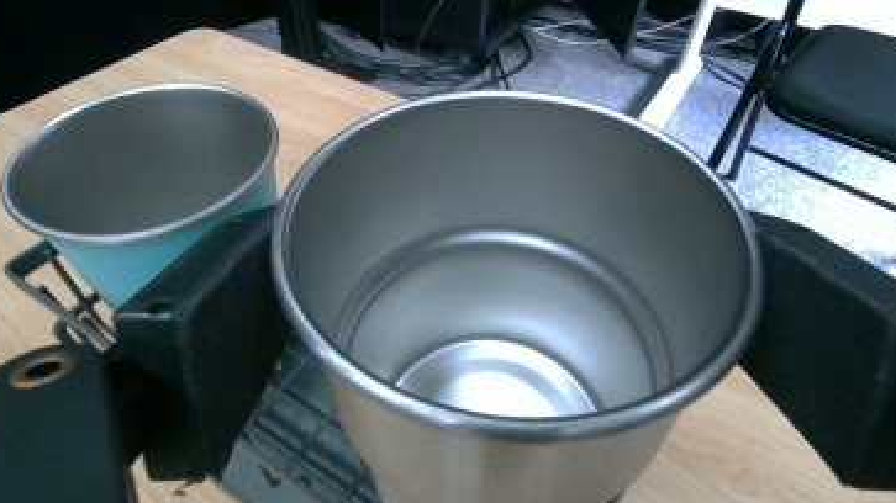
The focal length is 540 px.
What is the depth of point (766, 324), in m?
0.080
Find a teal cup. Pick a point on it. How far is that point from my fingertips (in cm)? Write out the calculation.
Where the fingertips would meet: at (490, 242), depth ≈ 11.2 cm
Teal cup: at (141, 186), depth ≈ 22.0 cm
Forward = object depth − fingertip depth = 22.0 − 11.2 = 10.8 cm
Right of the fingertips ≈ -13.5 cm
Down from the fingertips ≈ -1.7 cm
Total distance = √(forward² + right² + down²) = √(10.8² + (-13.5)² + (-1.7)²) = 17.4 cm
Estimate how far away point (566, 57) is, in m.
1.837
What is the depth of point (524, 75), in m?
1.751
